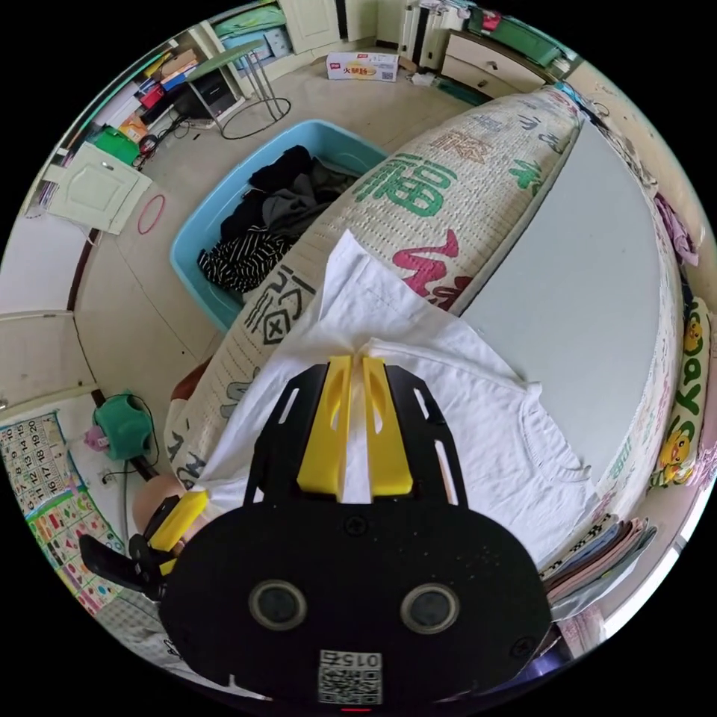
> Relative to the camera, is pixel 394,547 nearer than pixel 234,209?
Yes
> Which would the camera see as farther away: pixel 422,472 or pixel 317,538?
Pixel 422,472
> What's the camera's distance to pixel 229,217, in inches?
19.3 in
> Work out how far pixel 456,539 is from the camera's viewpoint. (Unit: inches)
1.6 in
> Where along the depth axis is pixel 402,450, counting from the camera, in inches?
2.8 in
> How far apart are pixel 422,472 and pixel 402,450 in real space, point to point, in inches?
0.4 in
